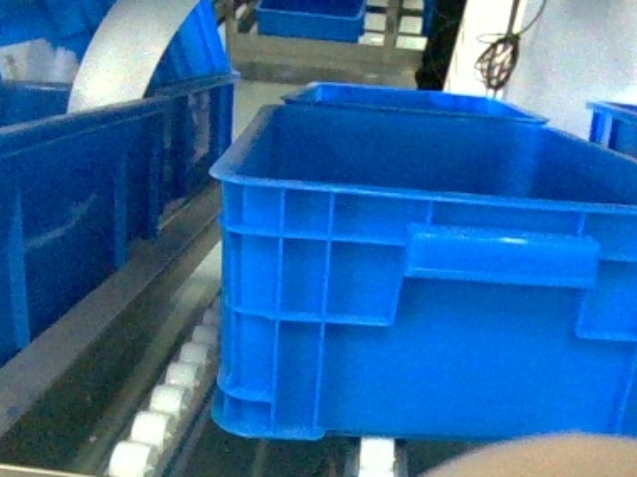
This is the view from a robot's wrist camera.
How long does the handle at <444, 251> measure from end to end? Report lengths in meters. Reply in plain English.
Physically, the handle at <444, 251> is about 0.104 meters in length.
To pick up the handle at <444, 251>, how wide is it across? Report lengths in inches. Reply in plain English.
The real-world width of the handle at <444, 251> is close to 1.1 inches.
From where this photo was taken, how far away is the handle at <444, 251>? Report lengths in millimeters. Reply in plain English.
In camera coordinates, the handle at <444, 251> has a depth of 363 millimeters.
